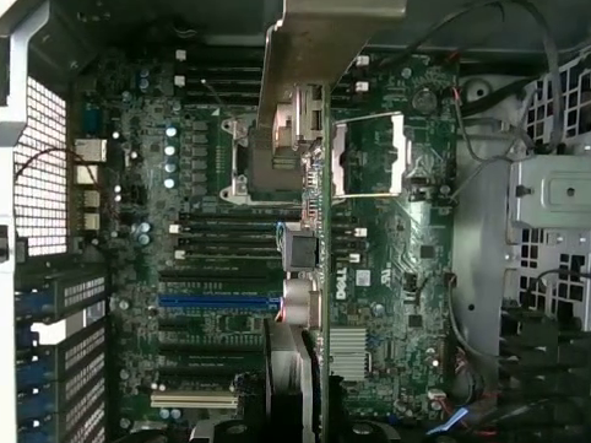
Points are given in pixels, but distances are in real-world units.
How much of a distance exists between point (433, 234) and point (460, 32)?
0.156 m

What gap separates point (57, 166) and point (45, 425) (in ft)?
0.566

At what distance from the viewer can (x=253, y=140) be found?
0.396 m

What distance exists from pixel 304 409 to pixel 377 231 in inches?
11.78

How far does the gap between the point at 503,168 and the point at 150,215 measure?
0.993 ft

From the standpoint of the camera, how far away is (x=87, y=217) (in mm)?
369

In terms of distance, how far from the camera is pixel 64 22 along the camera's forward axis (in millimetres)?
282

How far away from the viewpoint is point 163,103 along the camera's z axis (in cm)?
39.2

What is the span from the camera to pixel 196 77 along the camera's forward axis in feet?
1.283

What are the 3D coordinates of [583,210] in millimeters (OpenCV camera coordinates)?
(194, -7, 339)

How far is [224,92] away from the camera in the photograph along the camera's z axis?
395mm

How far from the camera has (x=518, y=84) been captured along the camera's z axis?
43.1 cm

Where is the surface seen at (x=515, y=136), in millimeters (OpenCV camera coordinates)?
(173, -66, 397)

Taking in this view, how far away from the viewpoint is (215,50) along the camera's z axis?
0.395 meters

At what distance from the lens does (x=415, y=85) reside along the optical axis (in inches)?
16.19

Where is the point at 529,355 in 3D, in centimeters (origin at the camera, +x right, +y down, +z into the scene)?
(16.3, 9.4, 34.2)

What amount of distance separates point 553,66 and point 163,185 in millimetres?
292

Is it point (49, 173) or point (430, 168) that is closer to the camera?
point (49, 173)

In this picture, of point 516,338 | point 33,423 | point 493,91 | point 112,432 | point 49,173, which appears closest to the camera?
point 33,423

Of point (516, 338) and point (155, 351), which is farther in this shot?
point (155, 351)

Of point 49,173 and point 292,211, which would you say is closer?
point 49,173

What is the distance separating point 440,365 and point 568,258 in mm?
130

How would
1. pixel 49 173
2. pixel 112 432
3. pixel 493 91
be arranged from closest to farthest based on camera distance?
pixel 49 173
pixel 112 432
pixel 493 91
